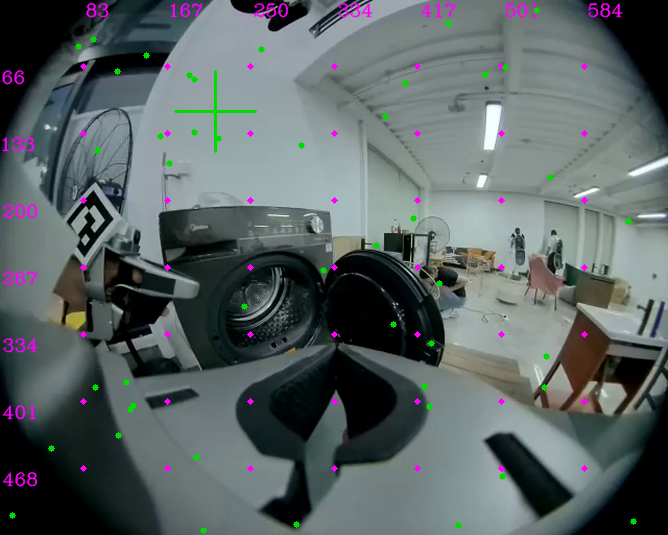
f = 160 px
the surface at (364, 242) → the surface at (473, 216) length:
4.9 meters.
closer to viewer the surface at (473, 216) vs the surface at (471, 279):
The surface at (471, 279).
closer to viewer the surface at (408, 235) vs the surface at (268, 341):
The surface at (268, 341).
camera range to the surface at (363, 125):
1.9 meters.
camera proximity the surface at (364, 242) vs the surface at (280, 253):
The surface at (280, 253).
